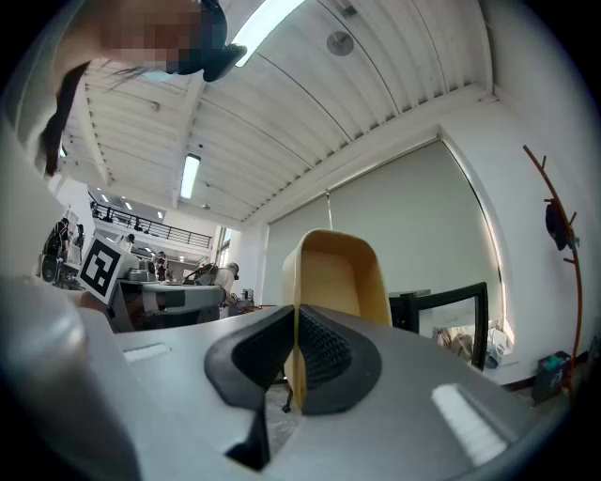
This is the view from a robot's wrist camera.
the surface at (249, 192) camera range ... 275 cm
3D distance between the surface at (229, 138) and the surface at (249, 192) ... 122 cm
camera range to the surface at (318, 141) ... 175 cm
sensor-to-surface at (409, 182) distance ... 134 cm
